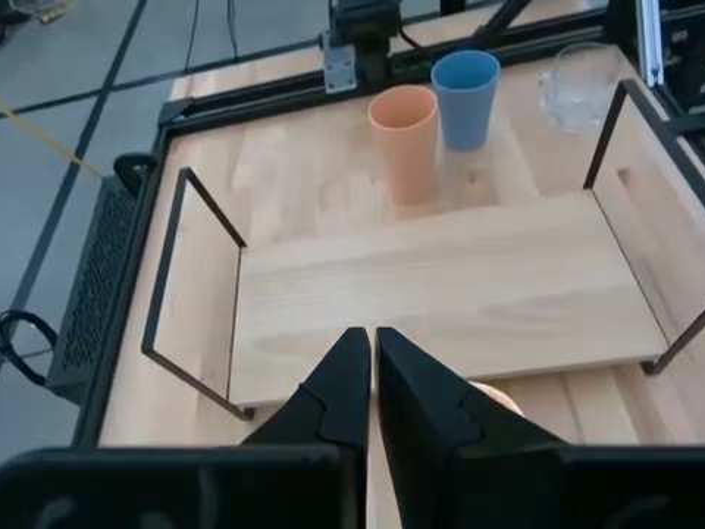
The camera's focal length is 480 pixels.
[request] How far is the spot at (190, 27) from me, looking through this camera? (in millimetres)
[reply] 2989 millimetres
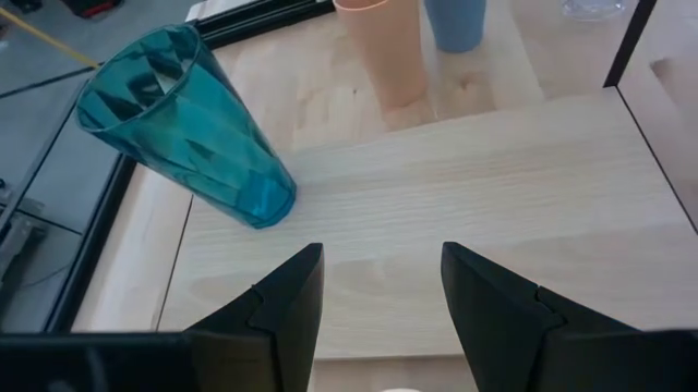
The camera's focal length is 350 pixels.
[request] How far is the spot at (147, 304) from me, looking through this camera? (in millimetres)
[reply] 377 millimetres
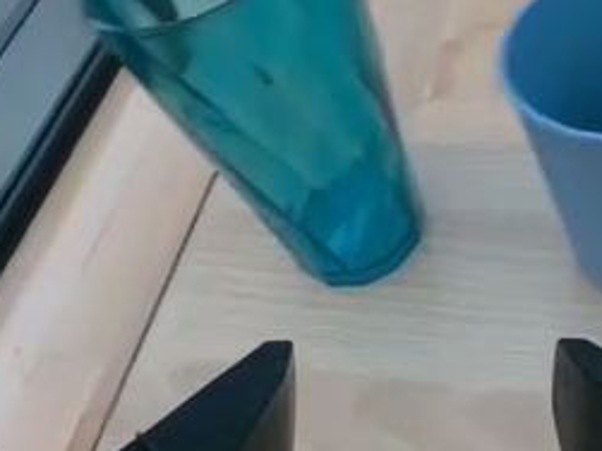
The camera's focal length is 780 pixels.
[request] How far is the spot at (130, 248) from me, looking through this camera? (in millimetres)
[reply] 478 millimetres
